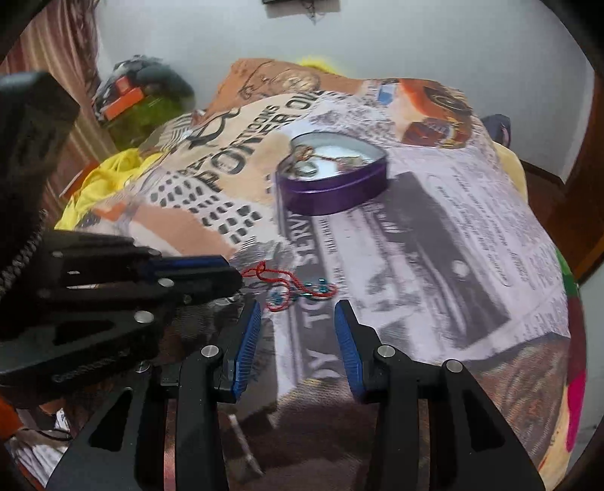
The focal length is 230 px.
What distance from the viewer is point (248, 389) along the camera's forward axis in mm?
105

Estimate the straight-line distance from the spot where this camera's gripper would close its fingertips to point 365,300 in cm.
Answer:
4.2

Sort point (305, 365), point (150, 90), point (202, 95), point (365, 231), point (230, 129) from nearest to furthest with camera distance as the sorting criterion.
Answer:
point (305, 365), point (365, 231), point (230, 129), point (150, 90), point (202, 95)

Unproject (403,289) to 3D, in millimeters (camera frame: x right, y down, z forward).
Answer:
(66, 25, 130)

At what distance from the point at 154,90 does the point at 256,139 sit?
5.085 feet

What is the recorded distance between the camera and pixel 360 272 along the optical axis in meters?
0.145

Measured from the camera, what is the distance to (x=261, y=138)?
0.837 ft

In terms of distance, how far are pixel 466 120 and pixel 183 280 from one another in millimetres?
606

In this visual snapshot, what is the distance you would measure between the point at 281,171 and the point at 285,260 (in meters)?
0.078

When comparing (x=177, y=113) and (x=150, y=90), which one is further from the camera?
(x=177, y=113)

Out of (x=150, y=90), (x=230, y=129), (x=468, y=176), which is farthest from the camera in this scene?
(x=150, y=90)

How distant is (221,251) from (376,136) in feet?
0.808

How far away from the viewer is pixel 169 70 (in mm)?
1072

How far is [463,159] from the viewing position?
0.214 metres

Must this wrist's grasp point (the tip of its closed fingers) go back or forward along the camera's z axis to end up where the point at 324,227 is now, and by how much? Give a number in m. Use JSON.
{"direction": "forward", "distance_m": 0.048}

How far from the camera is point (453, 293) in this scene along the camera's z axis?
0.119 m

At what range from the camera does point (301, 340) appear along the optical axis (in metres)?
0.123

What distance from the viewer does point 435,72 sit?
2.766 feet

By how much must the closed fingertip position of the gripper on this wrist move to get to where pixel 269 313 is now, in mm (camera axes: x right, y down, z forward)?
(-16, 2, 8)

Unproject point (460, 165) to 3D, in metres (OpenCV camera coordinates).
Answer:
(0.190, -0.096, 0.204)

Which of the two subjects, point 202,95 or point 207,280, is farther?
point 202,95

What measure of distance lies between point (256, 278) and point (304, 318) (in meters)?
0.045

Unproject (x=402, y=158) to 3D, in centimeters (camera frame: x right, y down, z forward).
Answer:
(12.0, -10.1, 22.6)

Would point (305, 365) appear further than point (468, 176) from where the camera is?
No

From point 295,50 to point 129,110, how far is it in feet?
3.616

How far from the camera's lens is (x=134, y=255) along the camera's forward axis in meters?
0.110

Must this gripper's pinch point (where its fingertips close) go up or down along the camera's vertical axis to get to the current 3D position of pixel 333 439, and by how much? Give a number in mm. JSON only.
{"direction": "down", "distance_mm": 54}
